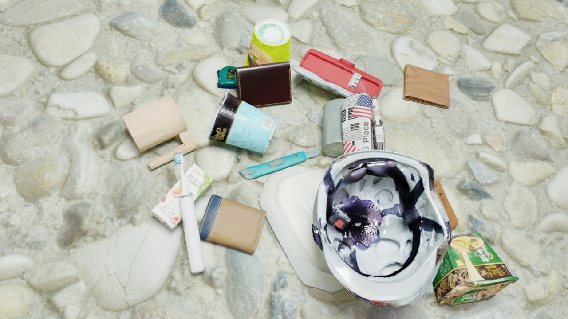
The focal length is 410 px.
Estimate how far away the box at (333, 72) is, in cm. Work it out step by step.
Edges: (301, 59), (378, 94)
True size ~ 19.6 cm
Size in pixels = sqrt((378 - 301)**2 + (94 - 59)**2) = 85 px
Distance = focal length * true size / size in pixels = 410 * 19.6 / 85 = 94.5 cm
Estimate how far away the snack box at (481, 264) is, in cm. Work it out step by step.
Edges: (434, 279), (518, 279)
True size ~ 15.9 cm
Size in pixels = 518 - 434 = 84 px
Distance = focal length * true size / size in pixels = 410 * 15.9 / 84 = 77.6 cm
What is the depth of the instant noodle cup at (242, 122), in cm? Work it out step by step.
Edges: (215, 114), (272, 135)
True size ~ 12.5 cm
Size in pixels = sqrt((272 - 215)**2 + (135 - 114)**2) = 61 px
Distance = focal length * true size / size in pixels = 410 * 12.5 / 61 = 84.0 cm
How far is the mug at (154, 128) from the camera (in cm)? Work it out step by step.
Edges: (146, 104), (172, 159)
True size ~ 12.4 cm
Size in pixels = sqrt((172 - 146)**2 + (159 - 104)**2) = 61 px
Distance = focal length * true size / size in pixels = 410 * 12.4 / 61 = 83.3 cm
